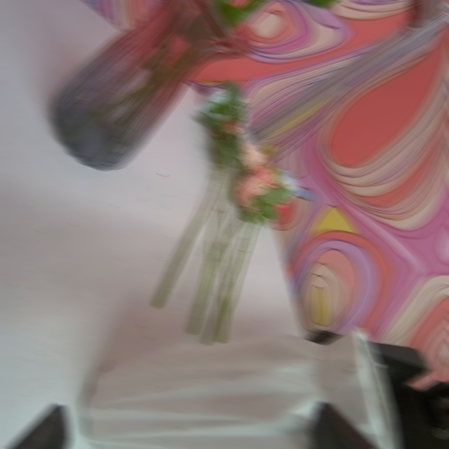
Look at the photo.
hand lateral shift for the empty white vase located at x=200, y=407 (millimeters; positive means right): +8
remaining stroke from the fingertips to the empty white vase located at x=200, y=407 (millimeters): 69
